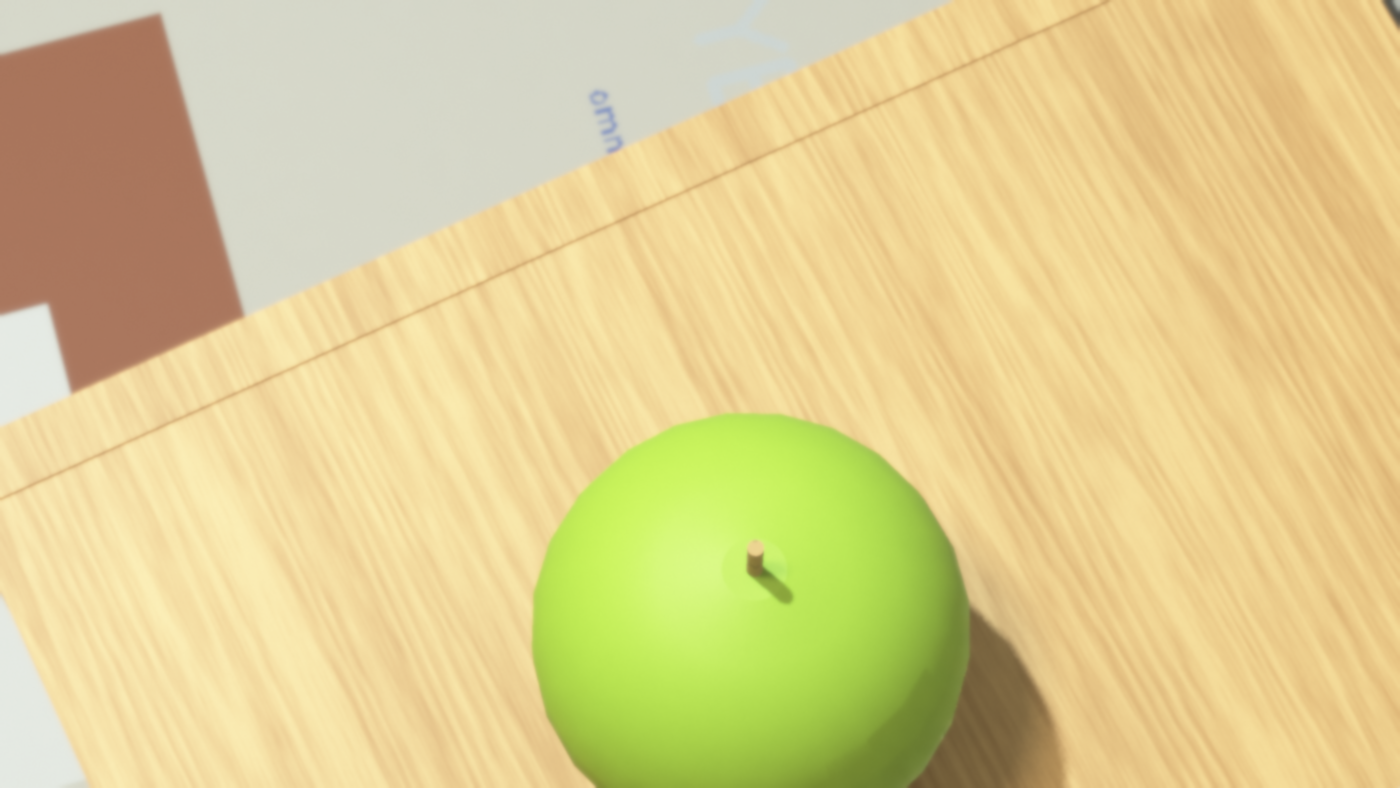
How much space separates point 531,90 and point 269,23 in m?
0.081

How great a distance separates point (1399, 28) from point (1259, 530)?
0.558 m

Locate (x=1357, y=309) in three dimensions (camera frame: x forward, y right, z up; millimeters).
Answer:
(706, 111, 14)

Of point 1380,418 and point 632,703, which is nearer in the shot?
point 632,703

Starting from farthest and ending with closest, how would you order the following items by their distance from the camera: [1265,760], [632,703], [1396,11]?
[1396,11] > [1265,760] > [632,703]

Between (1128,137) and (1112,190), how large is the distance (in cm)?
1.0

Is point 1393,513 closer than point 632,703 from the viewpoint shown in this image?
No

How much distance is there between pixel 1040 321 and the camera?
70.5cm

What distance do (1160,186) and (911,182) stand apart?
0.042 metres

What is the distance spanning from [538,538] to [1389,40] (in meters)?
0.172

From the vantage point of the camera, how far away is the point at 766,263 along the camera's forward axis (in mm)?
708

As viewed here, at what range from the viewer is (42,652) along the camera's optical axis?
2.241ft

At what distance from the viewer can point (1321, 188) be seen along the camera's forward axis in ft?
2.341

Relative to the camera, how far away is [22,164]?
4.015 ft

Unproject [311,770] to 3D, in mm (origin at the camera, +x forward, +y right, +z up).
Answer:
(677, -63, -61)

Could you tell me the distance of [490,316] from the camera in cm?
70.4

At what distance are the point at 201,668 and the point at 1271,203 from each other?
7.74 inches

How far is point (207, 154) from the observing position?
4.020ft

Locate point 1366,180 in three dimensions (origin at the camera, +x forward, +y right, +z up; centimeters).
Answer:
(71.4, 11.4, 3.6)

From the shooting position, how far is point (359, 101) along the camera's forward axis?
4.041 ft

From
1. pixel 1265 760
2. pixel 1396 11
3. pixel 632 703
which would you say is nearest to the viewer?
pixel 632 703

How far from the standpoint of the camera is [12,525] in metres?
0.691

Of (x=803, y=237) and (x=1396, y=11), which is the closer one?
(x=803, y=237)
